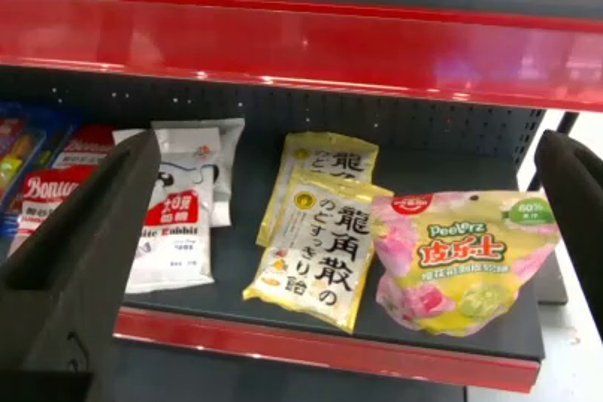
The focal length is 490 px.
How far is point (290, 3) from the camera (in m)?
0.21
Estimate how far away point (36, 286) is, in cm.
8.1
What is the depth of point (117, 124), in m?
0.77
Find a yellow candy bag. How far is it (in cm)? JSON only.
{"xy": [320, 253], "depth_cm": 58.5}
